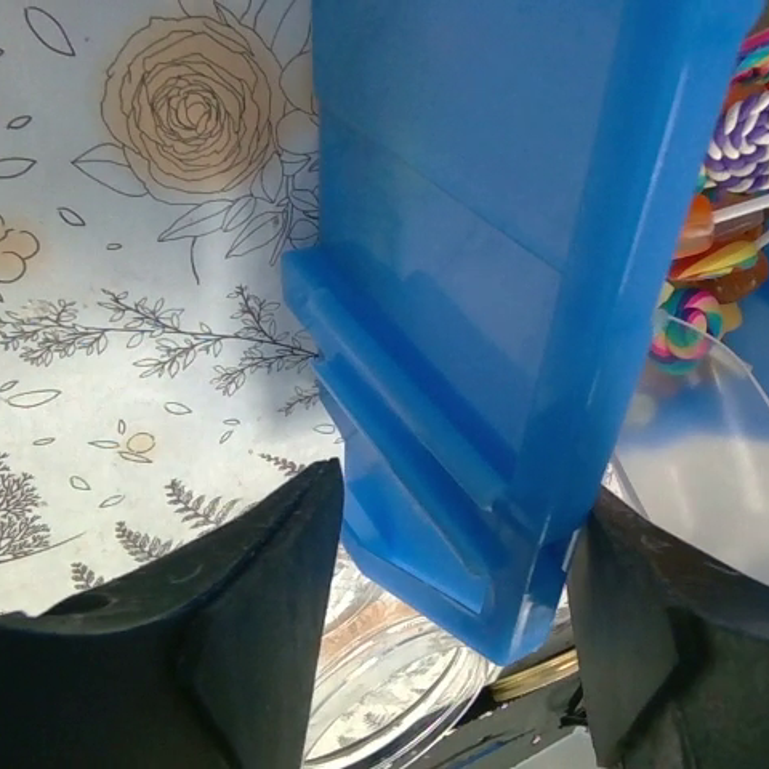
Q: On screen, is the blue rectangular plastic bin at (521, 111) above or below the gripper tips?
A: above
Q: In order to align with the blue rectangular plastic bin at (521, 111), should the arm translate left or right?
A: right
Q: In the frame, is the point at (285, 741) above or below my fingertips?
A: below
